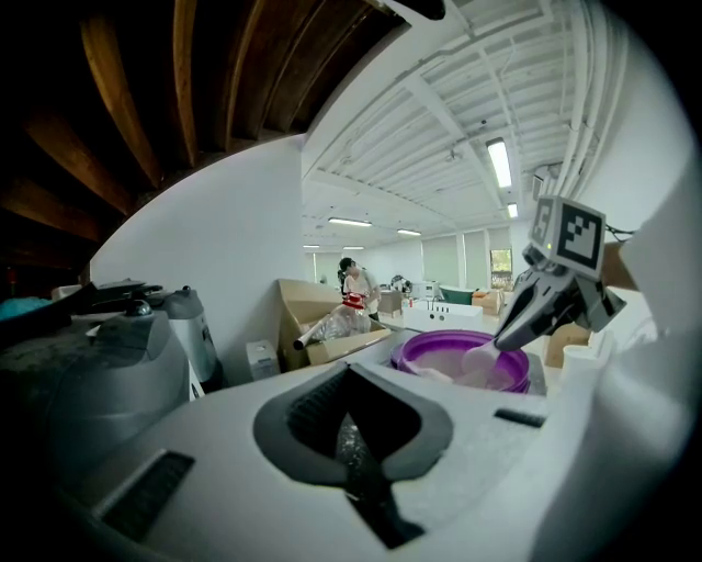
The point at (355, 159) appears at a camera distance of 187cm.
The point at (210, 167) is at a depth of 84cm.
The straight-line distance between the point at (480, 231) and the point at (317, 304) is 560cm.
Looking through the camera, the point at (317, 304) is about 127cm away.
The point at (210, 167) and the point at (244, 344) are 133cm apart.
